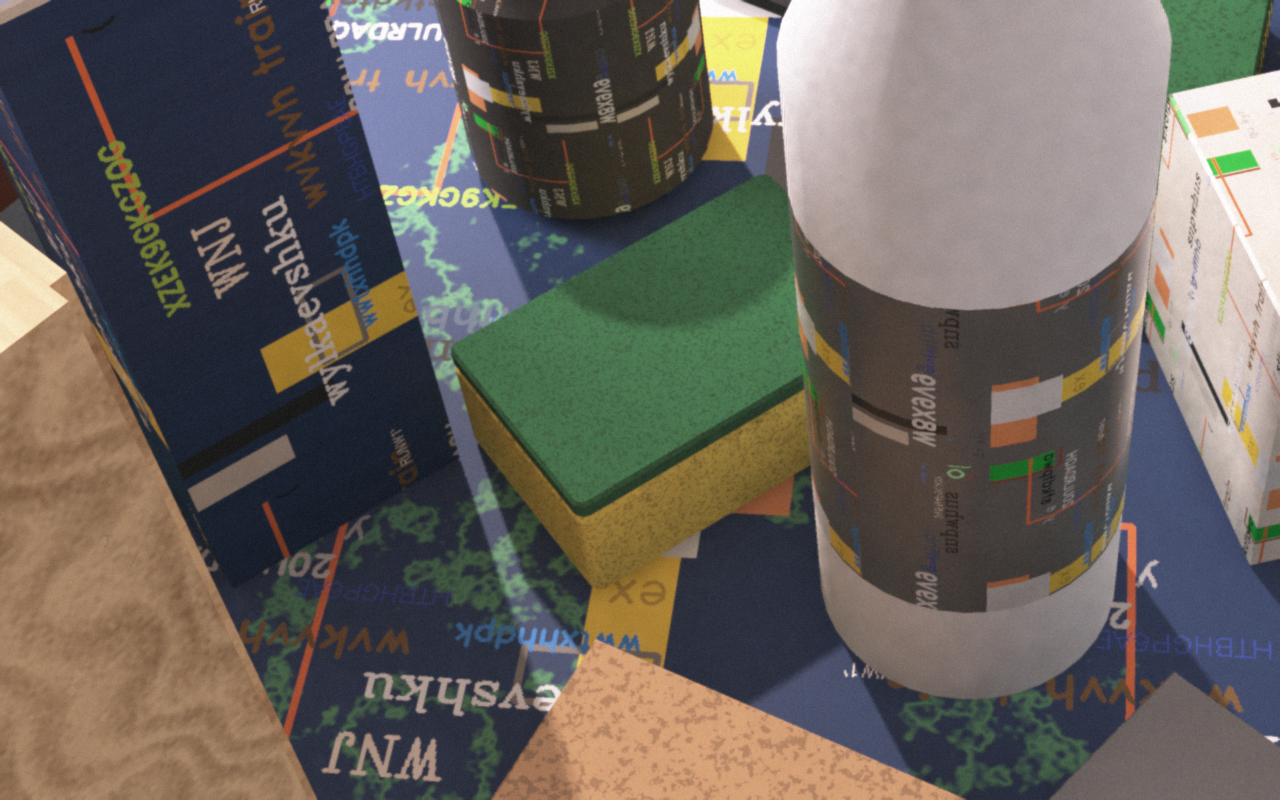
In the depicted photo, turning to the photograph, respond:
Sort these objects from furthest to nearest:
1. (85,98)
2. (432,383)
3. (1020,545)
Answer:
(432,383), (1020,545), (85,98)

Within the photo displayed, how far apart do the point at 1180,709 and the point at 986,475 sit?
6.7 centimetres

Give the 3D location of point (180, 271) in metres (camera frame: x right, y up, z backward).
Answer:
(-0.107, 0.030, -0.507)

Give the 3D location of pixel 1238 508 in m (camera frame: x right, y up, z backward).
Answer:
(0.154, -0.028, -0.560)

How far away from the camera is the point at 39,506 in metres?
0.336

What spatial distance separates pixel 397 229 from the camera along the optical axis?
67.0 centimetres

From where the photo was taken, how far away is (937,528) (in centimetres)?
49.1

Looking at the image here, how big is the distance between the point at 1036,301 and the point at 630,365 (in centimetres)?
16.6

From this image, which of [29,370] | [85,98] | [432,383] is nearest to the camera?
[29,370]

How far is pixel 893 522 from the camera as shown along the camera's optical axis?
49.6cm

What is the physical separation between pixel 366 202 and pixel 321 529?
11.1 centimetres

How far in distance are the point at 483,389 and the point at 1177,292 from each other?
0.603ft

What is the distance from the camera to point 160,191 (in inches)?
19.23

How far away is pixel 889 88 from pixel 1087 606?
0.602 ft

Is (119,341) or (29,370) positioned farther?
(119,341)

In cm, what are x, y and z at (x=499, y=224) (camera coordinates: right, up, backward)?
(-4.3, 5.4, -66.7)

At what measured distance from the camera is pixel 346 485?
1.939 ft

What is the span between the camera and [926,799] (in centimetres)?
49.2

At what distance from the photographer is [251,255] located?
51.7 cm

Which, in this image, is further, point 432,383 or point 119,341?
point 432,383

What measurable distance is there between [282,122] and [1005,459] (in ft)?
0.587

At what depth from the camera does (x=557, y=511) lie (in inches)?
22.37
